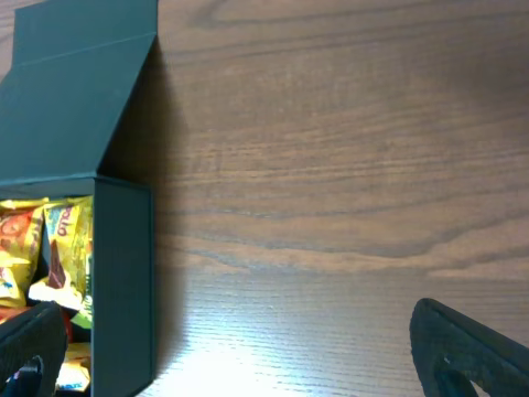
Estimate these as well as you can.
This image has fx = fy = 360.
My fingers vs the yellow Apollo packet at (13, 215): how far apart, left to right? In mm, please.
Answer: Left by 226 millimeters
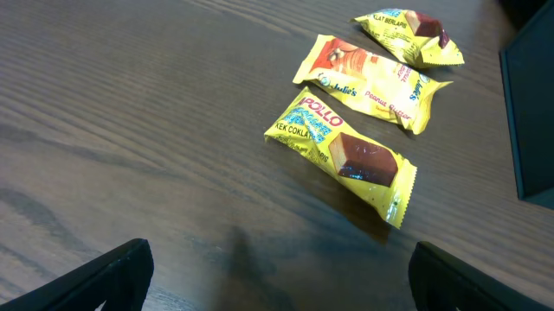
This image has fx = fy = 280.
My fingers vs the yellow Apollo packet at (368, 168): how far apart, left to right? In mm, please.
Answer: Right by 60 millimeters
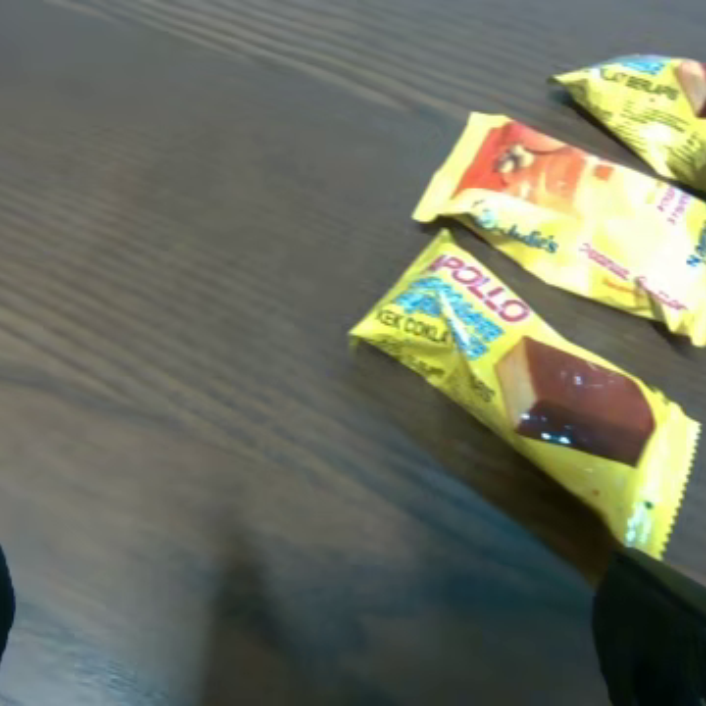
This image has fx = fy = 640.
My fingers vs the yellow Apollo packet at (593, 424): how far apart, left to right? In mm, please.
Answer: Right by 86 millimeters
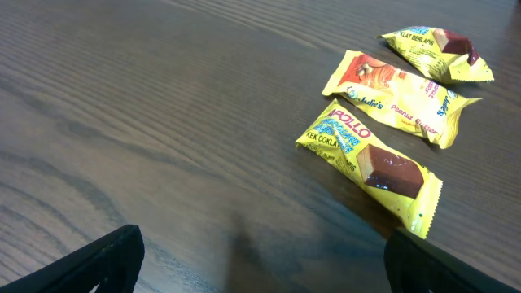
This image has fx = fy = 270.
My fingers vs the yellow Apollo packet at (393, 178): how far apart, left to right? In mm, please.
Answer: Right by 92 millimeters
